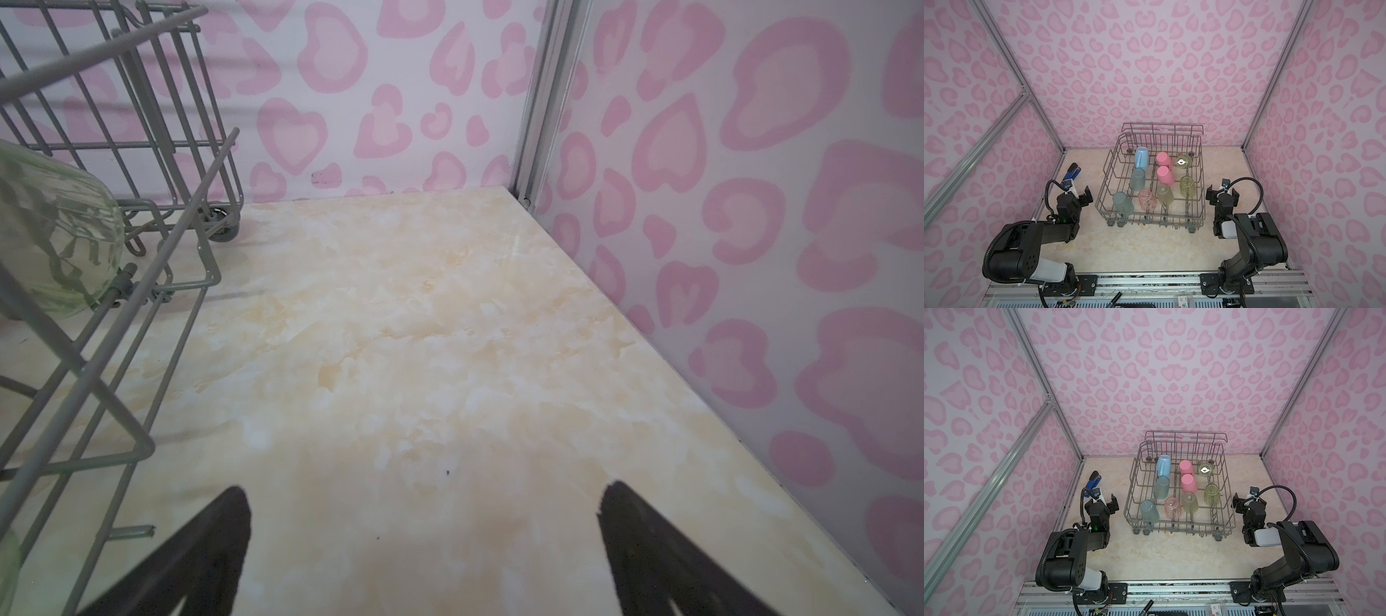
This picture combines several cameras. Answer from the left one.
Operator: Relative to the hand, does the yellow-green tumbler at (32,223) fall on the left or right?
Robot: left
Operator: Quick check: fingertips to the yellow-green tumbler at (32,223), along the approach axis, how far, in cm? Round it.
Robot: 10
